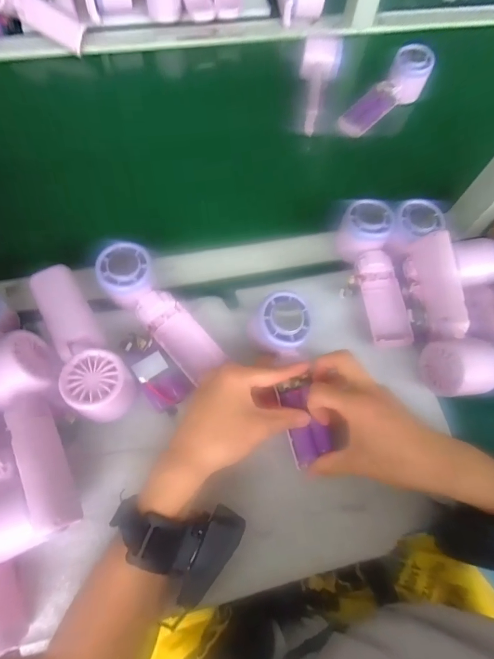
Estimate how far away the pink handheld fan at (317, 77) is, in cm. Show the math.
Endpoints: (326, 37), (307, 135)
Physical span ≈ 14.6 cm
Span in pixels = √((326 − 307)² + (135 − 37)²) = 100 px
Focal length ≈ 370 px
Distance = focal length × physical span / span in pixels = 370 × 14.6 / 100 = 54.0 cm
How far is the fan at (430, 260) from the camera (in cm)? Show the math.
Endpoints: (408, 200), (451, 338)
Physical span ≈ 15.5 cm
Span in pixels = √((451 − 408)² + (338 − 200)²) = 145 px
Distance = focal length × physical span / span in pixels = 370 × 15.5 / 145 = 39.6 cm
